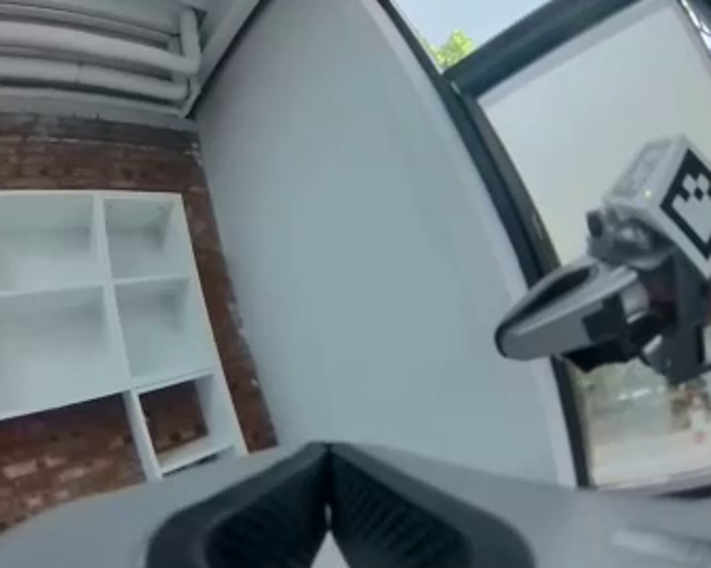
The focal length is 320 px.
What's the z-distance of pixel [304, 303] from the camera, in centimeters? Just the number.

121.9

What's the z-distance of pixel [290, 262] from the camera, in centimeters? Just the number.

125.0

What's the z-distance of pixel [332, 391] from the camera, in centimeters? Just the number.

117.5

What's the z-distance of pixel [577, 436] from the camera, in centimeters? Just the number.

88.7

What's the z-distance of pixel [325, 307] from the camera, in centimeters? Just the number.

115.7

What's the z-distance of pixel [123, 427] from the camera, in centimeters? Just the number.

96.4

